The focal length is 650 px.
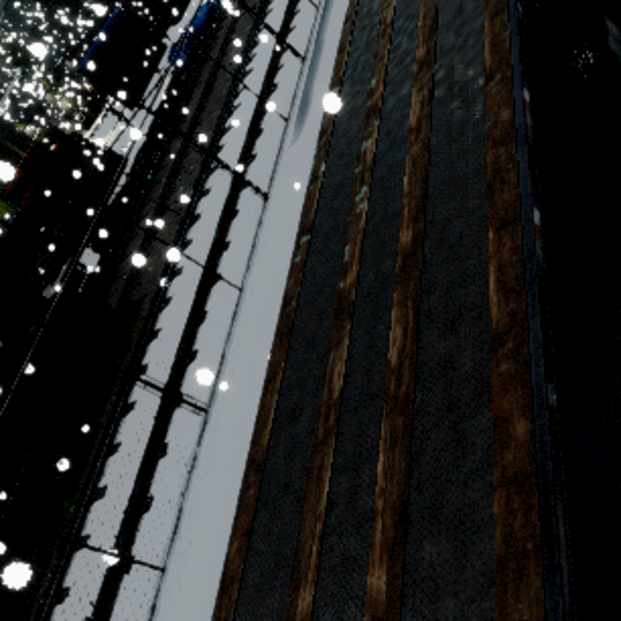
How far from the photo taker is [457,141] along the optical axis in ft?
12.8

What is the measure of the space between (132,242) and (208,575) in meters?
13.5

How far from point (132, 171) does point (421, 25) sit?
2250cm

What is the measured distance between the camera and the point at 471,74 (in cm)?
423

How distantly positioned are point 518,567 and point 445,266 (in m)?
1.71

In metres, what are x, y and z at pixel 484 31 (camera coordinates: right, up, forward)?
(1.17, 1.79, 4.42)

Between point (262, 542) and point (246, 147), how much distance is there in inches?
414

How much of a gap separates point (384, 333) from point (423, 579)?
1.45 m

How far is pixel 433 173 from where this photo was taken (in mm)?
3953

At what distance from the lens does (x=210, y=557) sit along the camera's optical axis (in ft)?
21.4

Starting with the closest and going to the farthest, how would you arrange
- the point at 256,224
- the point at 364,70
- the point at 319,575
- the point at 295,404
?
the point at 319,575 < the point at 295,404 < the point at 364,70 < the point at 256,224

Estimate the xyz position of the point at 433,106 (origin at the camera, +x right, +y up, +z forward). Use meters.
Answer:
(0.85, 1.32, 4.45)

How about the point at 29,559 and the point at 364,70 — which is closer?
the point at 364,70

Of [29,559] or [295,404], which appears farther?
[29,559]

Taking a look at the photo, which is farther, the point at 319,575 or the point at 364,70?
the point at 364,70

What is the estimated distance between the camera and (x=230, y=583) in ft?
11.0

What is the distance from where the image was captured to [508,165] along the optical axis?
10.8 feet

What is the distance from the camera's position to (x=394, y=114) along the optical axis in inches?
194

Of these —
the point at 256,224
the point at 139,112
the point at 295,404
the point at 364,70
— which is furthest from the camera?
the point at 139,112

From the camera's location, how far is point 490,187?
10.9ft

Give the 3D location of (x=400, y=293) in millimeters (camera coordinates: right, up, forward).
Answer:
(506, 78, 3498)

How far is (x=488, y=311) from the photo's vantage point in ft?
9.27

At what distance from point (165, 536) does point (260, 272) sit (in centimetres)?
394
